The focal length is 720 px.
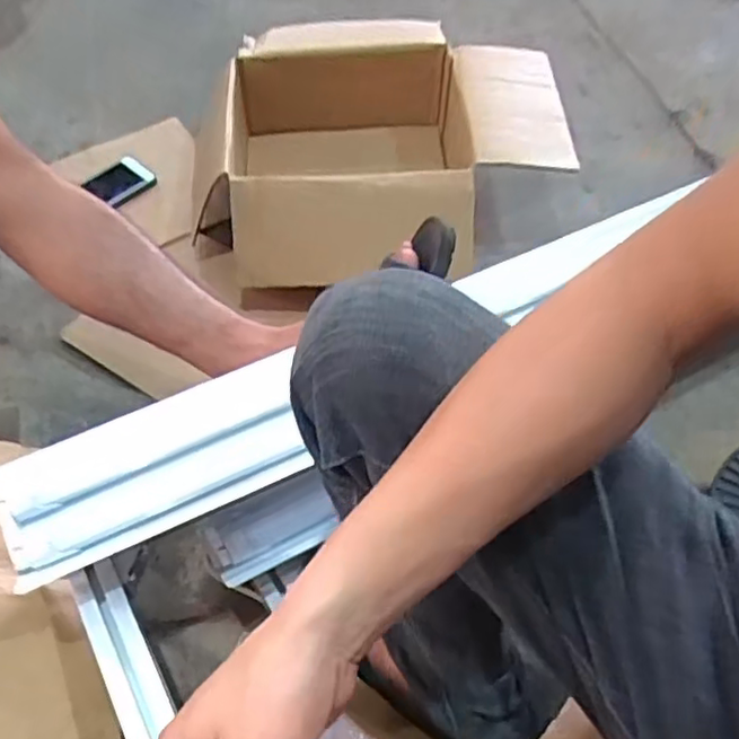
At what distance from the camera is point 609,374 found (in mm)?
340

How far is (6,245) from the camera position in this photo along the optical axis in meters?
0.788

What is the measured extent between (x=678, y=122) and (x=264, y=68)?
2.090ft

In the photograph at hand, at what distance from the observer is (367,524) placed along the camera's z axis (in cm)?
33.0

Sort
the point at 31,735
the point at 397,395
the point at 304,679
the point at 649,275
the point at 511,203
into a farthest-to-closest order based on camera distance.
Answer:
the point at 511,203 → the point at 31,735 → the point at 397,395 → the point at 649,275 → the point at 304,679

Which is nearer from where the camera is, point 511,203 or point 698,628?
point 698,628

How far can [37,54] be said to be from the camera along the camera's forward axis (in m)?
1.360

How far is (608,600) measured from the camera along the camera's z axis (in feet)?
1.323

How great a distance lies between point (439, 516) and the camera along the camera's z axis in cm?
33.5

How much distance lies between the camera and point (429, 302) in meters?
0.410

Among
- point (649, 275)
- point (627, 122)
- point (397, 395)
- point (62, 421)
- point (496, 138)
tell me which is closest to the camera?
point (649, 275)

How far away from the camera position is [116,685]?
1.796ft

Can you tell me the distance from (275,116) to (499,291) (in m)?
0.621

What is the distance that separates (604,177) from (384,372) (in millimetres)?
838

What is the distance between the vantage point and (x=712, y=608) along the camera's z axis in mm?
417

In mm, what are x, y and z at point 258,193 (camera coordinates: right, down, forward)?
(-145, -221, 970)

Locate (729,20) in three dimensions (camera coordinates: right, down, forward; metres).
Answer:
(0.607, -0.579, 1.395)

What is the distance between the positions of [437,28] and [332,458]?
0.982 metres

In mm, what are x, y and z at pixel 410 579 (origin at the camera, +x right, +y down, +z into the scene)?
(19, 100, 333)

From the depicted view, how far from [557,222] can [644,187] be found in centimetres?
12.7

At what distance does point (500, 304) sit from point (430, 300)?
35.5cm

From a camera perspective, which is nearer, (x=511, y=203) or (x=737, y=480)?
(x=737, y=480)

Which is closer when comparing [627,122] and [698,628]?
[698,628]
